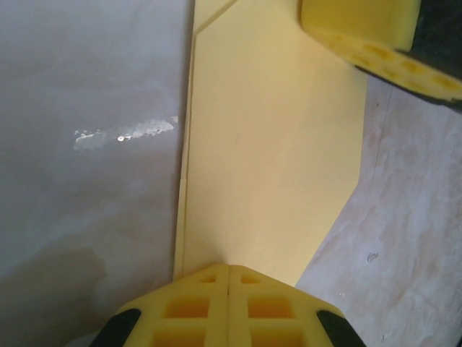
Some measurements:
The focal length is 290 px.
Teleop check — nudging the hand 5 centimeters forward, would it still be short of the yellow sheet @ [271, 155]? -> no
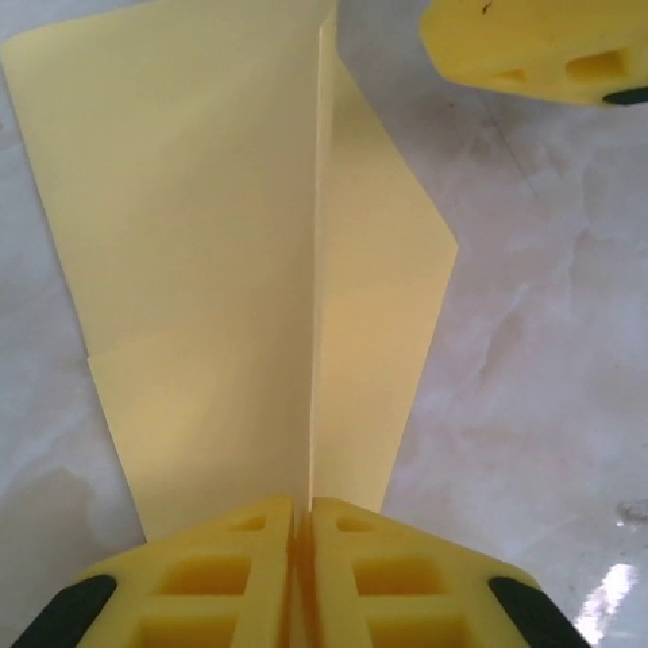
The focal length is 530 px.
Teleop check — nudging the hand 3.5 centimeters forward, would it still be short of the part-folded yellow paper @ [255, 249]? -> yes
